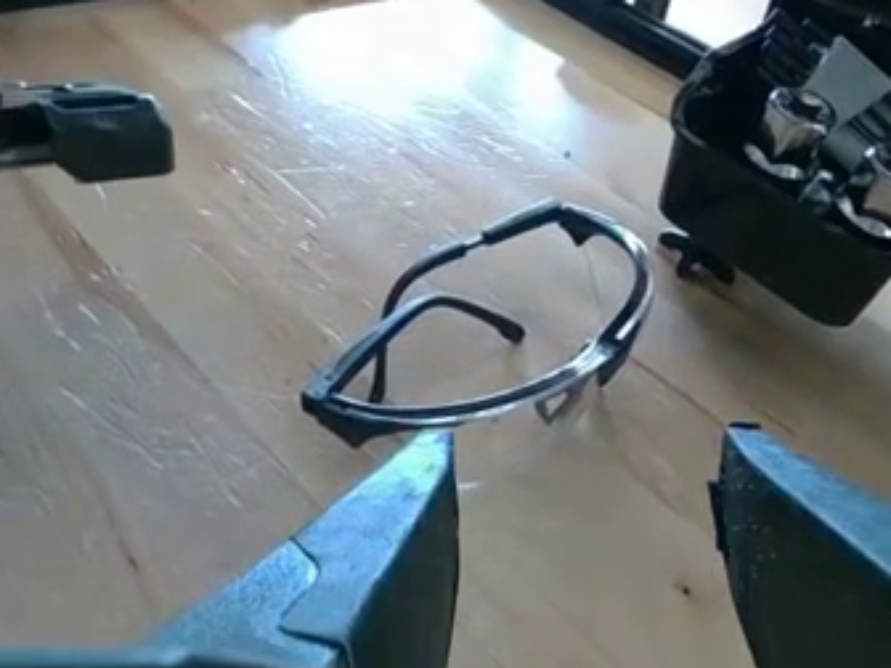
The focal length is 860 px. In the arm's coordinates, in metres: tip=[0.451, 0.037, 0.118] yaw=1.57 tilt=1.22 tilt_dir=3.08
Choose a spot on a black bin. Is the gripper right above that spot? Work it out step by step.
Black bin: at (818, 186)
Going straight down, the gripper lands: below the image
Error right in the image ~ 0.097 m
Error up in the image ~ 0.168 m
Image right, in the arm's axes = (cos(yaw), sin(yaw)) = (cos(1.57), sin(1.57)) = (0.001, 1.000)
Image up, in the arm's axes = (-sin(yaw), cos(yaw)) = (-1.000, 0.001)
Move = error right * image right + error up * image up = 0.097 * (0.001, 1.000) + 0.168 * (-1.000, 0.001) = (-0.168, 0.097) m
Goal = tip + move = (0.451, 0.037) + (-0.168, 0.097) = (0.283, 0.134) m
Length of the move = sqrt((-0.168)**2 + 0.097**2) = 0.194 m
Lined up (within 0.02 m)? 0.194 >= 0.02, so no
